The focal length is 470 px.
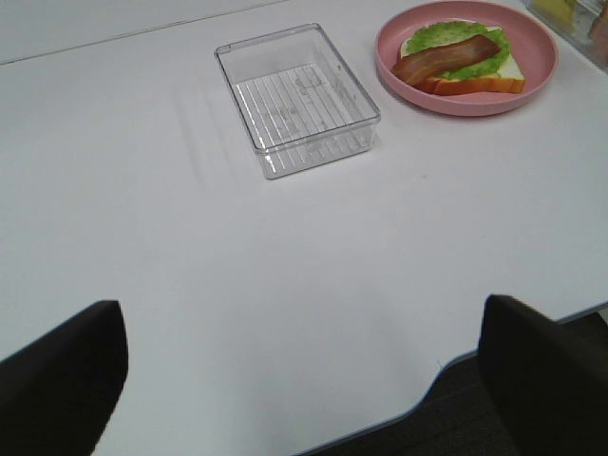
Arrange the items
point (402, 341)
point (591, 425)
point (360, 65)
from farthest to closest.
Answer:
point (360, 65)
point (402, 341)
point (591, 425)

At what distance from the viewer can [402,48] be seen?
57.9 centimetres

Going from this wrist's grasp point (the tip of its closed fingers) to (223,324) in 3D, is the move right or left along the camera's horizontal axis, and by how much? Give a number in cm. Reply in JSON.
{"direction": "left", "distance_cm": 6.5}

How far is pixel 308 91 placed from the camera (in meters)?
0.57

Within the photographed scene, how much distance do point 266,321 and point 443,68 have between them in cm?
34.9

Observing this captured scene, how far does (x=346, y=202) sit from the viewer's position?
46.4 cm

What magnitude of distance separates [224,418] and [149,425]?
5.5 centimetres

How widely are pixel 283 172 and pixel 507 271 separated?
0.23 metres

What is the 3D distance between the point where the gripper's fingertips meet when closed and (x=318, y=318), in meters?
0.28

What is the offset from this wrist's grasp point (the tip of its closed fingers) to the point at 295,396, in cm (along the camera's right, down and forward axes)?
(-0.5, 10.9, 23.0)

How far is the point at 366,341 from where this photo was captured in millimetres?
374

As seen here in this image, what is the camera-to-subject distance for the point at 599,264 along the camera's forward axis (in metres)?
0.41

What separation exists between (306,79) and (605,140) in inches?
13.34

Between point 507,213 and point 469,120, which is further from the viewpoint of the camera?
point 469,120

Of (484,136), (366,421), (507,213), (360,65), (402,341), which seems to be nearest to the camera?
(366,421)

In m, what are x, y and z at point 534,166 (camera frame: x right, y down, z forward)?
(0.236, -0.041, 0.480)

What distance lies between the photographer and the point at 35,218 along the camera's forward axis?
18.54 inches

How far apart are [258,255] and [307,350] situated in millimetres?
101

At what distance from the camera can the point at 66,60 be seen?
2.094 ft

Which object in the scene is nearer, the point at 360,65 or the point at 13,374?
the point at 13,374

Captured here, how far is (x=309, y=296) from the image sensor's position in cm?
40.1

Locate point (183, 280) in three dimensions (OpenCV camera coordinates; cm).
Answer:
(-10.5, 6.5, 41.8)

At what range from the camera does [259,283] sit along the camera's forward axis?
0.41 meters

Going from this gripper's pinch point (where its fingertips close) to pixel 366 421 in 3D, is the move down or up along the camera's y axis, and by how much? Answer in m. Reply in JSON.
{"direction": "down", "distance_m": 0.122}

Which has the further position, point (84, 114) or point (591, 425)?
point (84, 114)

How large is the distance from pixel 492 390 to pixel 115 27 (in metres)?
0.72

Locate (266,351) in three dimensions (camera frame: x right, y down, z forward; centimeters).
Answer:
(-2.8, 11.4, 37.4)
